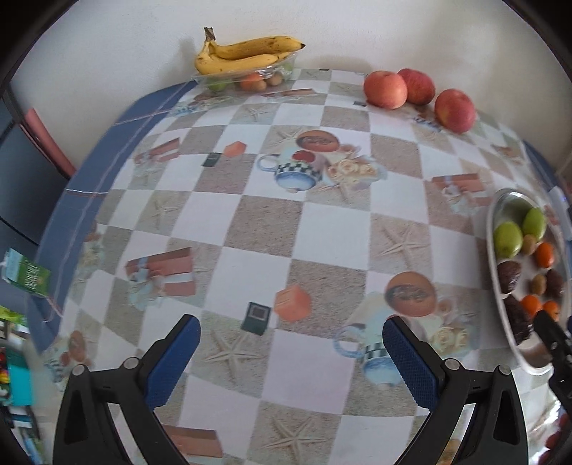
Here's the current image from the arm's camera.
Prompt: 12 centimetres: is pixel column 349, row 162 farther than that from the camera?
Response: yes

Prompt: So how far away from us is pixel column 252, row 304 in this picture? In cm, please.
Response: approximately 17.7 centimetres

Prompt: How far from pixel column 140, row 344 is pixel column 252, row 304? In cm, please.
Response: approximately 12.8 centimetres

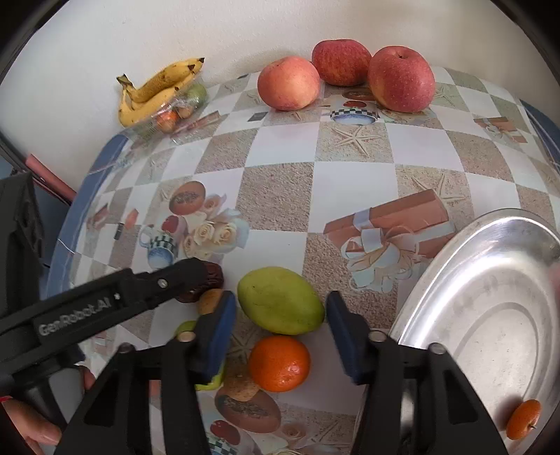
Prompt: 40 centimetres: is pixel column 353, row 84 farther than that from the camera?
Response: no

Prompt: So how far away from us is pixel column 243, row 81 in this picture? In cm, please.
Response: approximately 29.8 centimetres

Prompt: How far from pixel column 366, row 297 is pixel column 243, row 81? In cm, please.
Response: approximately 37.8 centimetres

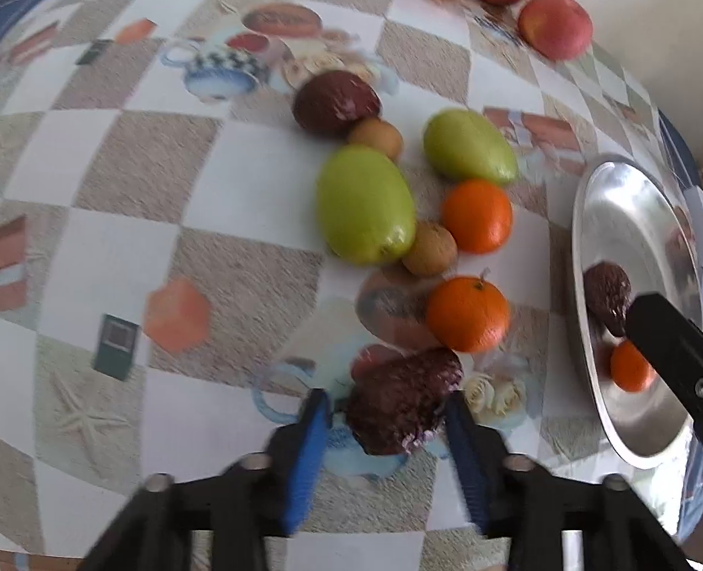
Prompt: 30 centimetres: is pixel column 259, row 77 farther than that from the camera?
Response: no

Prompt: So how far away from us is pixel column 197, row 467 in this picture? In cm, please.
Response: approximately 11.5 centimetres

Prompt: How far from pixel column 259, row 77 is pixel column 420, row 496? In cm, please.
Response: approximately 23.2 centimetres

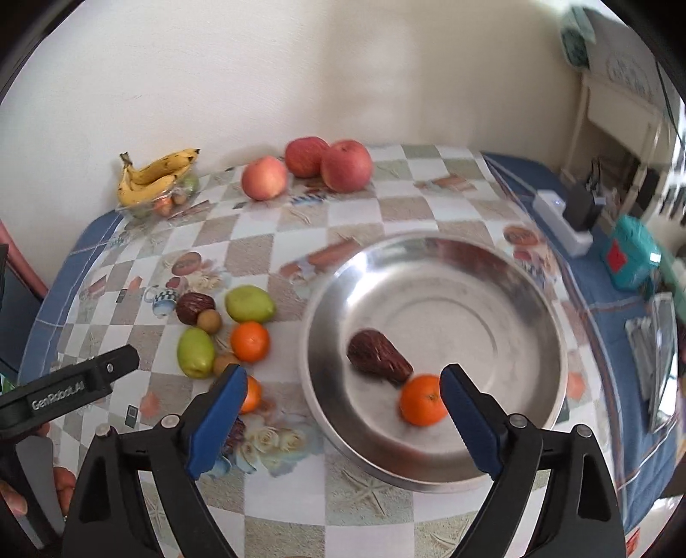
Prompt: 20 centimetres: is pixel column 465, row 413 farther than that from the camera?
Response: no

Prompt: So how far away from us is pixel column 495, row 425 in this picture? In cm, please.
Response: approximately 6.3 centimetres

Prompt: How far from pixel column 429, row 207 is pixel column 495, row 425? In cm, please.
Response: approximately 30.3 centimetres

